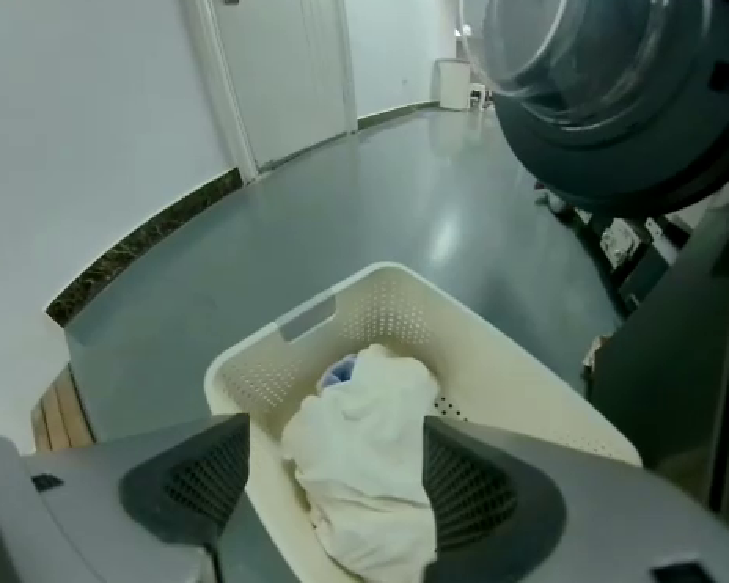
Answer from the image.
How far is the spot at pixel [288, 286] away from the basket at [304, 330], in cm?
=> approx 27.0 centimeters
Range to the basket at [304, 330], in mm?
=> It's roughly 251 millimeters from the lens.
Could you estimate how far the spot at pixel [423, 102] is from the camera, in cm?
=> Roughly 273.4 centimeters.
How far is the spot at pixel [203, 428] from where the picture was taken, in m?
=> Looks like 0.056 meters.
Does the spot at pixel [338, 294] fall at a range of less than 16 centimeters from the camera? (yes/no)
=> no
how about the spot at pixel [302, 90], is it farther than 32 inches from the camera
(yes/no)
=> yes
